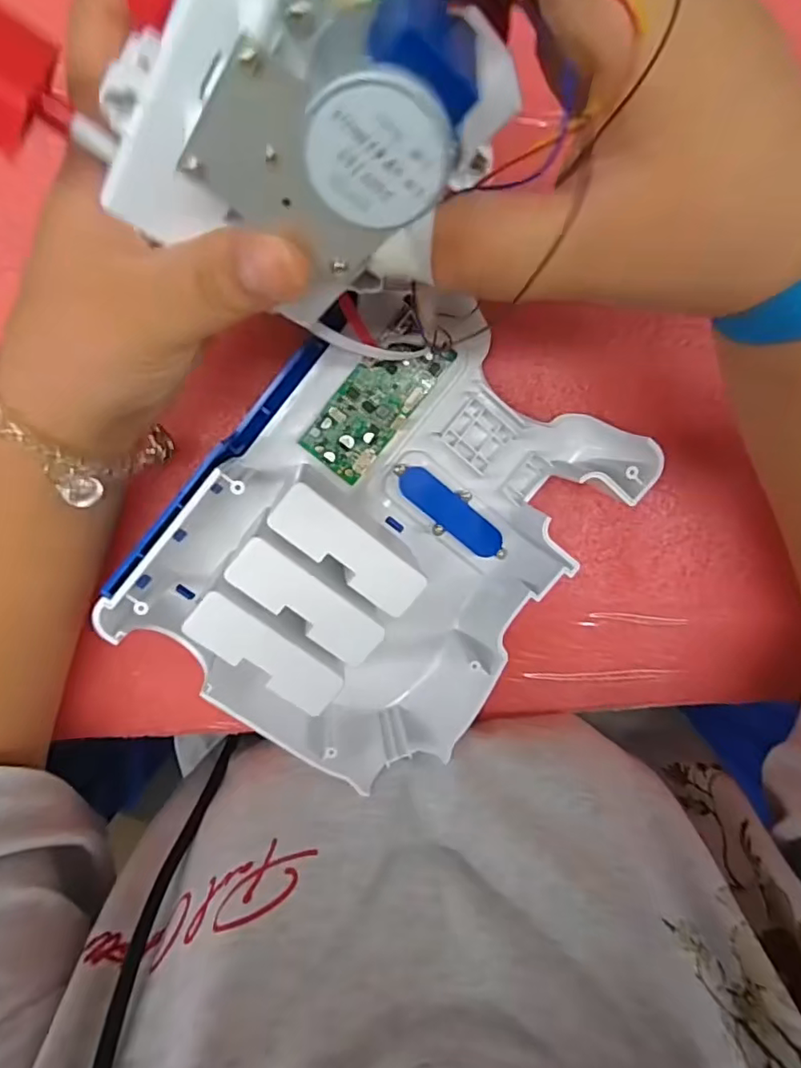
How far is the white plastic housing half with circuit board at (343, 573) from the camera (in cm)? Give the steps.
Edges: (487, 322), (203, 699)
Actual span ≈ 18.7 cm
Span in pixels = sqrt((487 - 203)^2 + (699 - 322)^2) = 472 px
Focal length ≈ 560 px
Distance = focal length * actual span / span in pixels = 560 * 18.7 / 472 = 22.2 cm
